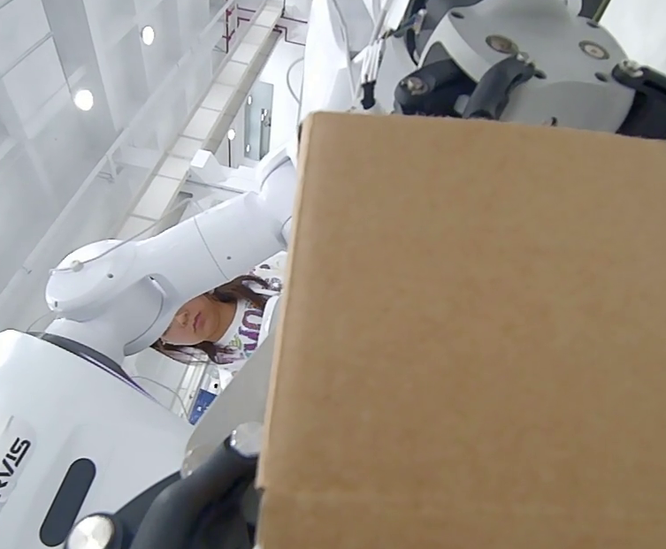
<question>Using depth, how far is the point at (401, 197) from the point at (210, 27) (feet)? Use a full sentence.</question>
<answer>distance from the point at (401, 197) to the point at (210, 27) is roughly 26 ft</answer>
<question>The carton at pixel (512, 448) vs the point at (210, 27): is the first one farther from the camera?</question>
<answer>No</answer>
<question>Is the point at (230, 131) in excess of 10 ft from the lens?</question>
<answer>Yes</answer>
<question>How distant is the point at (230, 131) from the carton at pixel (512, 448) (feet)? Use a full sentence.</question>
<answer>Measured in 3D, the distance from the carton at pixel (512, 448) to the point at (230, 131) is 22 ft.</answer>
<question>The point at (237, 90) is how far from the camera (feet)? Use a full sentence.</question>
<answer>The range from the camera to the point at (237, 90) is 21 ft.</answer>
